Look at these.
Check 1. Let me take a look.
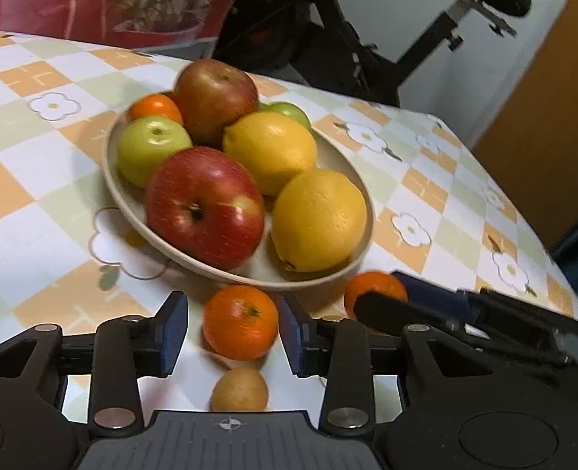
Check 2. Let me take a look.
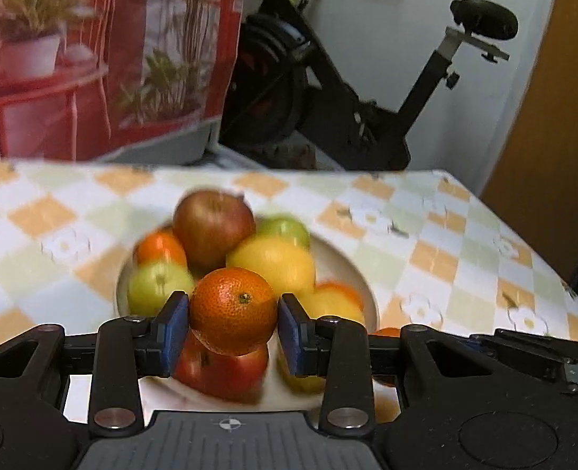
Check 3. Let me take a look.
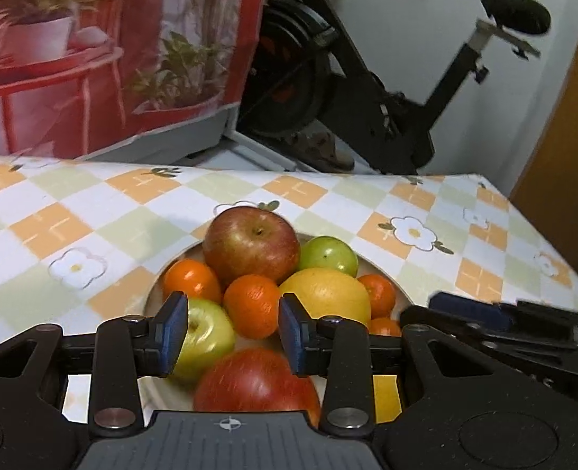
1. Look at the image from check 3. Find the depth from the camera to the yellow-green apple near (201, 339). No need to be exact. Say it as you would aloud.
eight inches
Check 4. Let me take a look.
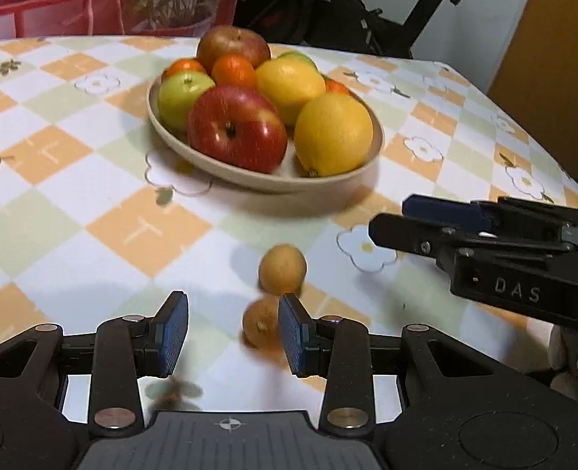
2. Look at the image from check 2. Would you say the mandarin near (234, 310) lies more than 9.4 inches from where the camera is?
no
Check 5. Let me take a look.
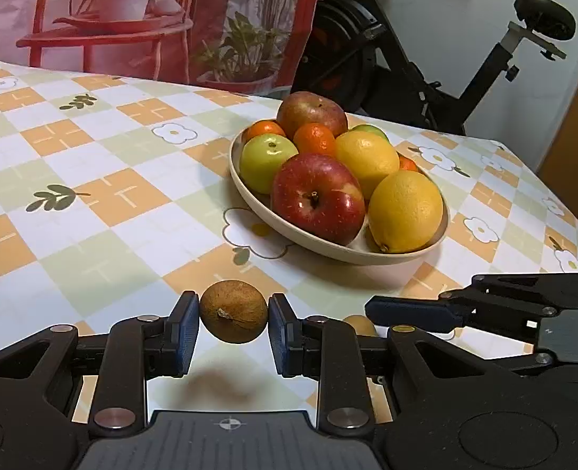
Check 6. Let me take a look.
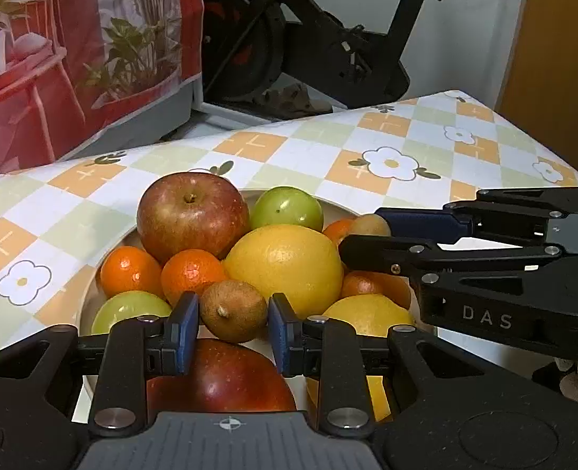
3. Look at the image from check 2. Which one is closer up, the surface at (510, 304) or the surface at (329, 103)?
the surface at (510, 304)
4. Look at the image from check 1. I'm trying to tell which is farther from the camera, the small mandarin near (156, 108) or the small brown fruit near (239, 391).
the small mandarin
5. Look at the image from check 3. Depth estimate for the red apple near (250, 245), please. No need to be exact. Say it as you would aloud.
ten inches
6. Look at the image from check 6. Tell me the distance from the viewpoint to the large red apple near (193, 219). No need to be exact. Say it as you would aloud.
eight inches
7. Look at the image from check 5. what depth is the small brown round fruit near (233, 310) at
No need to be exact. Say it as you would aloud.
six inches
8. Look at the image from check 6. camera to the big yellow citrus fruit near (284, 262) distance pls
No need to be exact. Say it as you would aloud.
eight inches
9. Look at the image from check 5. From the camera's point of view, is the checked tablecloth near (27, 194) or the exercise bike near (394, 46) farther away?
the exercise bike
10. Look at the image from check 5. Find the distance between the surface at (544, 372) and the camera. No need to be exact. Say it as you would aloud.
five inches
